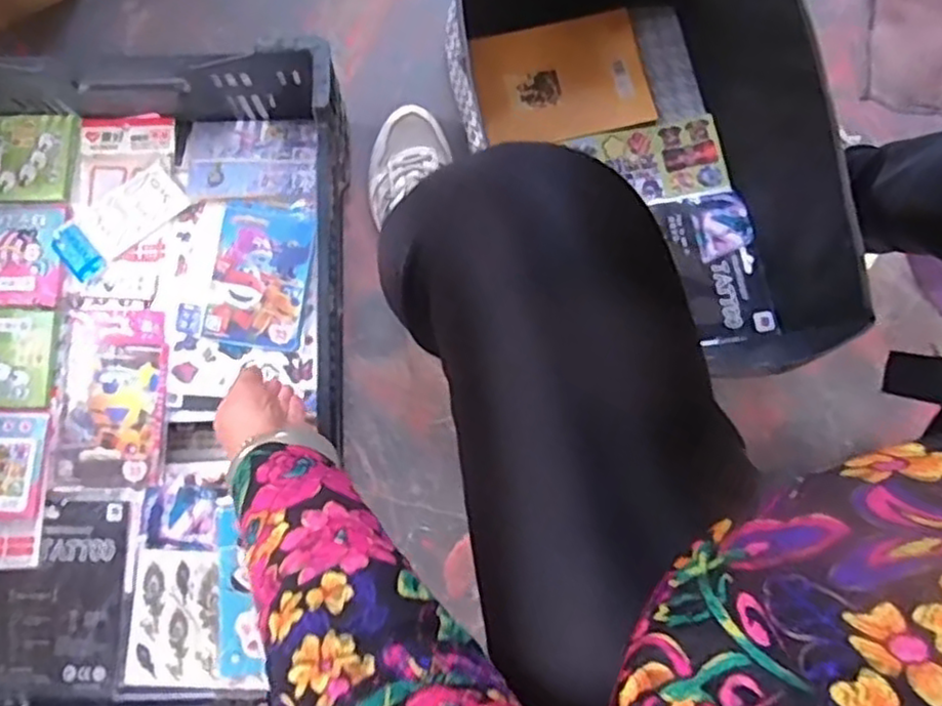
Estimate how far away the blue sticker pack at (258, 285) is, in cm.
70.4
